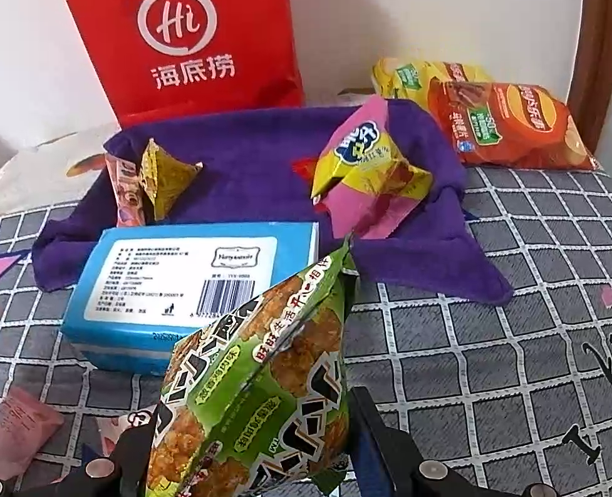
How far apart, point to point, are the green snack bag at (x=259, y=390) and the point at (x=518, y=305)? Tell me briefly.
Going straight from the green snack bag at (x=259, y=390) to the point at (x=518, y=305) covers 0.247 m.
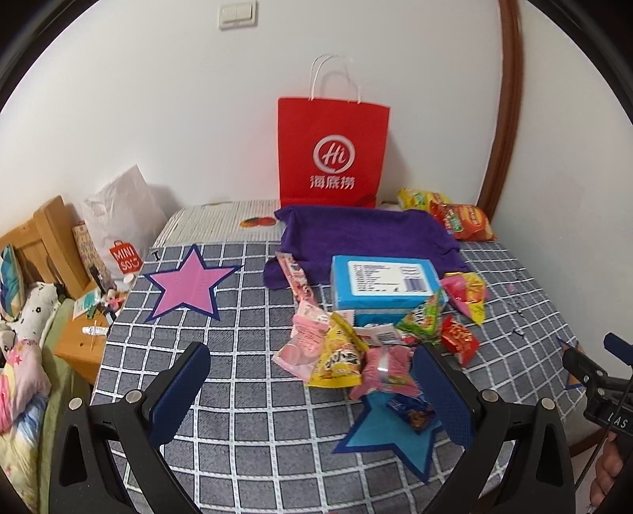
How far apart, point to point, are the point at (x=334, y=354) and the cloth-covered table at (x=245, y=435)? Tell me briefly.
Going straight from the point at (x=334, y=354) to the cloth-covered table at (x=245, y=435) covers 0.131 m.
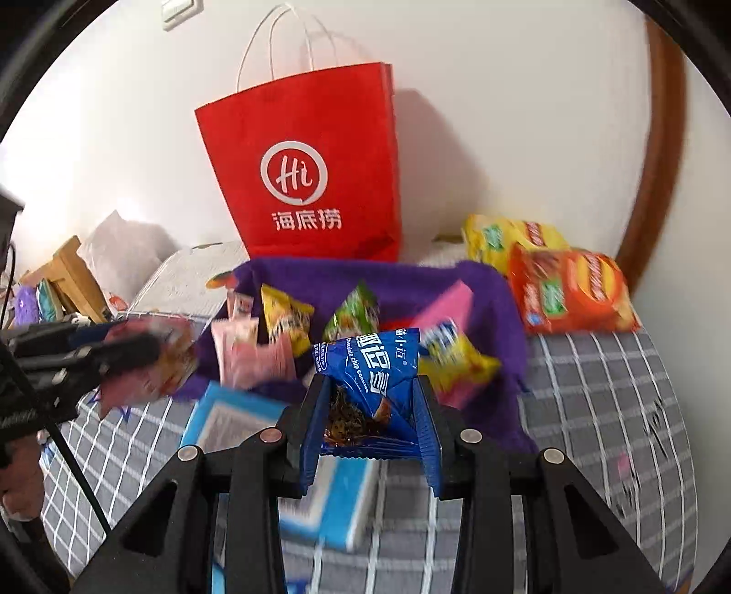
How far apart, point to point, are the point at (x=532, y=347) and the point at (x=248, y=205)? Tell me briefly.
Going straight from the point at (x=532, y=347) to the point at (x=248, y=205) covers 0.389 m.
